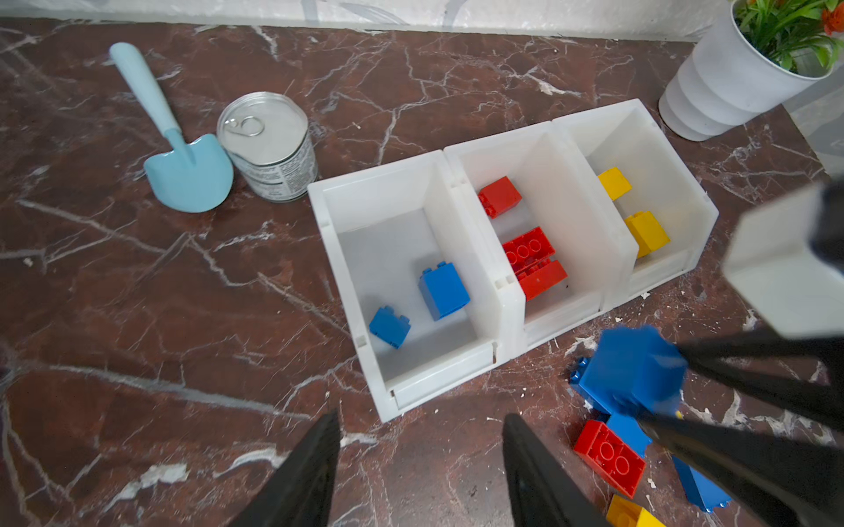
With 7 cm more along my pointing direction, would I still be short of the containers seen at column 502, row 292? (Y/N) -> Y
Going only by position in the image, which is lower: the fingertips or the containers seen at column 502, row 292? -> the fingertips
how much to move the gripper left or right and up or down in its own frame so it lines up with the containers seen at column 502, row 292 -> right: 6.6 cm and down: 3.5 cm
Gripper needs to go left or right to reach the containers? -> right
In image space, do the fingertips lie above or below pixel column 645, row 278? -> below
